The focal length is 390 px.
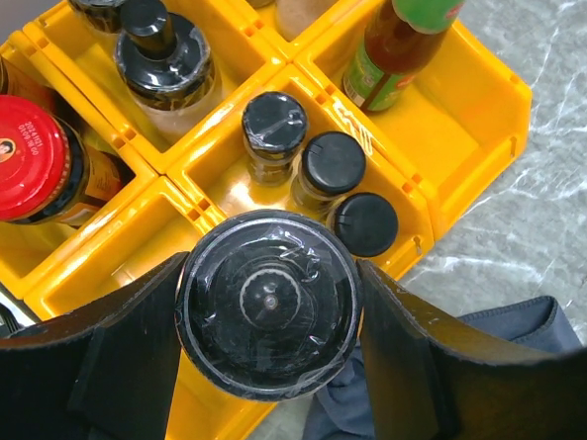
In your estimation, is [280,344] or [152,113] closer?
[280,344]

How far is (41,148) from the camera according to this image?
19.5cm

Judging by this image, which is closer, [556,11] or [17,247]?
[17,247]

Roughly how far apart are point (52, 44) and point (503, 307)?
1.371 feet

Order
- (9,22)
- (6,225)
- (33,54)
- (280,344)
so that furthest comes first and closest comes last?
(9,22) > (6,225) > (33,54) > (280,344)

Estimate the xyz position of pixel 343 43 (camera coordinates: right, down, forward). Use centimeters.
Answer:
(3.9, -13.5, 29.5)

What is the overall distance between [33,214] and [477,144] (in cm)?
35.7

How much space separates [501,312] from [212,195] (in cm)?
27.9

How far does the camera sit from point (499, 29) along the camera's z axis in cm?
38.2

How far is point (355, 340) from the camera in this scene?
0.425 ft

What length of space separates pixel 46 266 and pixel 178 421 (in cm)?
13.6

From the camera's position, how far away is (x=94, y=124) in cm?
25.9

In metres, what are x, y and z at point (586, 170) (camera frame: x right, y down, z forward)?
(0.286, -0.048, 0.375)

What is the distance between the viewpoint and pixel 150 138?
0.319 meters

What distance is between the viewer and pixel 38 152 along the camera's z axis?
0.638ft

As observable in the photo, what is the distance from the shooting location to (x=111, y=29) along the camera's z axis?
25.1 centimetres

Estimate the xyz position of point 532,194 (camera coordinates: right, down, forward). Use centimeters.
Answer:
(22.7, -2.5, 36.7)

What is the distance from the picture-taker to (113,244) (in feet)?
0.864

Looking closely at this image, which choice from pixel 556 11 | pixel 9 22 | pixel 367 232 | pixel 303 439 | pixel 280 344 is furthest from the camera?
pixel 556 11

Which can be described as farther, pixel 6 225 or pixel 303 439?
pixel 303 439

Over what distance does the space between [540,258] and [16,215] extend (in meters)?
0.411

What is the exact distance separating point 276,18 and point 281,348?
319 mm

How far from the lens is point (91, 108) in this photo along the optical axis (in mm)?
260
